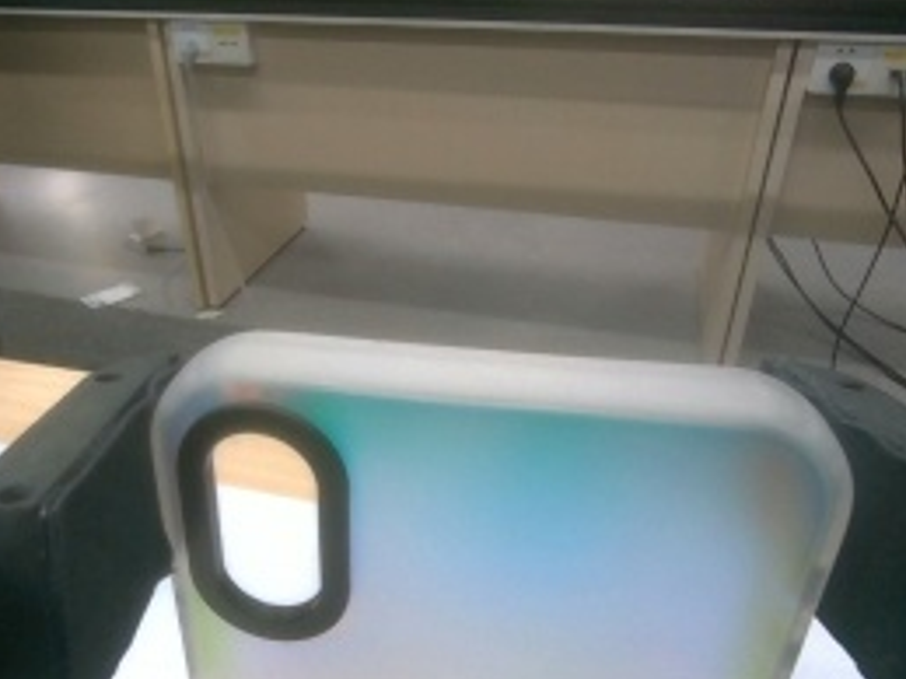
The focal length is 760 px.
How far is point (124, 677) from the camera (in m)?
0.289
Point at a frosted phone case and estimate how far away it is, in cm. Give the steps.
Position in the image: (589, 509)
Opposite edges: (176, 547), (834, 547)
Apparent span = 834 - 176 = 658 px
Actual span: about 6.9 cm
Depth = focal length * actual span / apparent span = 760 * 6.9 / 658 = 8.0 cm
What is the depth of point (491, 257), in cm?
211.7
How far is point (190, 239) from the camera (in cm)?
177.5
